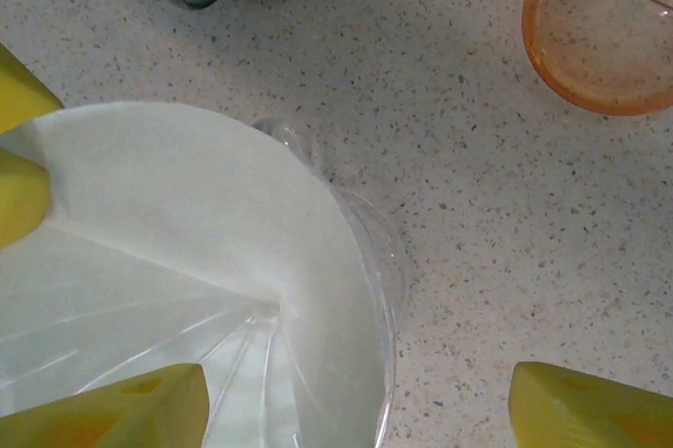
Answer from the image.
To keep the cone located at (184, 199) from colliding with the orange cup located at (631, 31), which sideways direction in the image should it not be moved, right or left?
right

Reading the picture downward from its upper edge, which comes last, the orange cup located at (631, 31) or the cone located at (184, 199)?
the cone

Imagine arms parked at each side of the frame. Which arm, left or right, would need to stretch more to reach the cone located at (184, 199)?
right

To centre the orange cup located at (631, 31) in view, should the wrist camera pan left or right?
right

